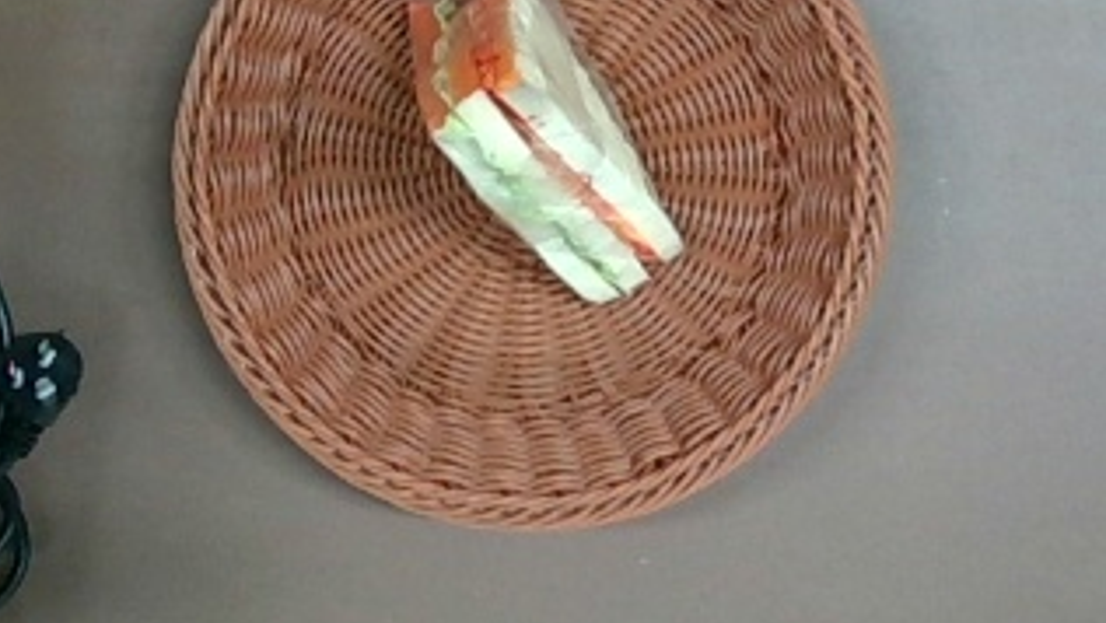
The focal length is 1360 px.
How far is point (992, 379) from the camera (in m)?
0.609
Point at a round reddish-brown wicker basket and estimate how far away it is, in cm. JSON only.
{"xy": [383, 316], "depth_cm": 59.2}
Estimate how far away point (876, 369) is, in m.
0.609
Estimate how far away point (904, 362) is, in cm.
60.9
